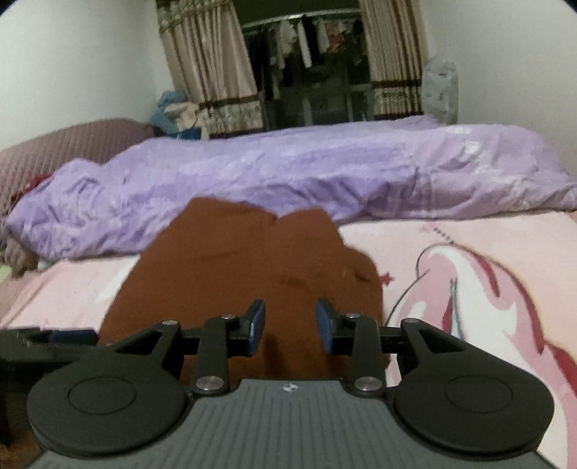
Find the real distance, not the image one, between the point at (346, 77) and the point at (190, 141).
about 246cm
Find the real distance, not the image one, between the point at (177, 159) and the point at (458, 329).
about 154cm
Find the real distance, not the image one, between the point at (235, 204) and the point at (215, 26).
about 253cm
